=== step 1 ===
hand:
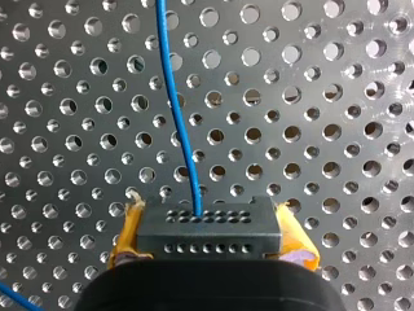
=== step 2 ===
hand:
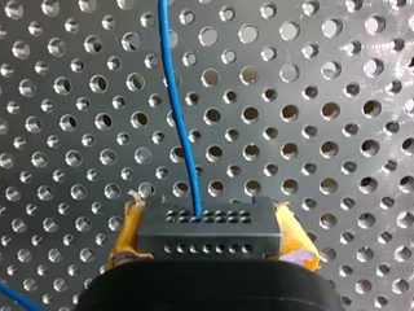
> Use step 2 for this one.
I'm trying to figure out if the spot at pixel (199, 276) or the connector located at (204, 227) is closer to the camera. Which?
The spot at pixel (199, 276)
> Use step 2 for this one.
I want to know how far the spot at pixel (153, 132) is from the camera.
About 21.1 cm
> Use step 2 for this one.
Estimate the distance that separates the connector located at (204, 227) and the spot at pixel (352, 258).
About 13.3 cm
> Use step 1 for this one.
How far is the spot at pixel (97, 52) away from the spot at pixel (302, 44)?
About 10.4 cm
